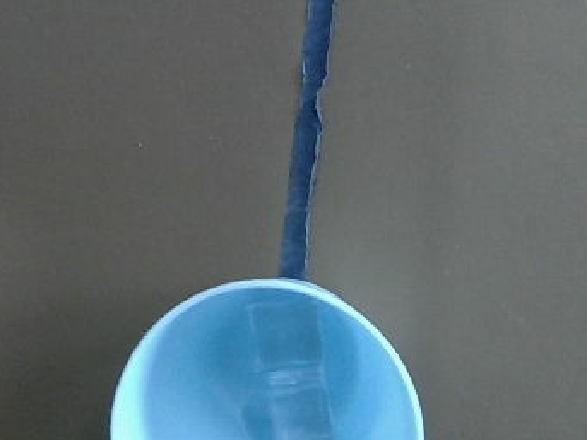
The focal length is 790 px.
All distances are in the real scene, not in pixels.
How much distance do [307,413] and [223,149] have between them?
94 millimetres

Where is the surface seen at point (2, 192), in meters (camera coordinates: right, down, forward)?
(-0.105, -0.010, 0.283)

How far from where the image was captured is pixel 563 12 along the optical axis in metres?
0.269

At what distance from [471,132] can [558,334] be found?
7.4 cm

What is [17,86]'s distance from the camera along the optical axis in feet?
0.920

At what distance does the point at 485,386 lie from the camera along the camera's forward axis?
277 millimetres

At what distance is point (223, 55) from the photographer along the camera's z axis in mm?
276

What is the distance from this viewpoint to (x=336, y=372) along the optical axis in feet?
0.891

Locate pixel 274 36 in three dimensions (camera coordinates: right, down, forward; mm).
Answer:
(-7, -64, 275)

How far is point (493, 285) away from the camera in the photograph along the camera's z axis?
0.275 metres

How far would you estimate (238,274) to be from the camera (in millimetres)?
280

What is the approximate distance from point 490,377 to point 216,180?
11.6cm

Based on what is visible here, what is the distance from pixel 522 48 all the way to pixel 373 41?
5.1 cm

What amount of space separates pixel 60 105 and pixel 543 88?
0.169 meters

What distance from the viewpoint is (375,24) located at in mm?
272

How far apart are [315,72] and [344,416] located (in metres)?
0.117

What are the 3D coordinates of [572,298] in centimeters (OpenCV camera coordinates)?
(9.4, 2.6, 27.4)

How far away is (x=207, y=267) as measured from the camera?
0.280m
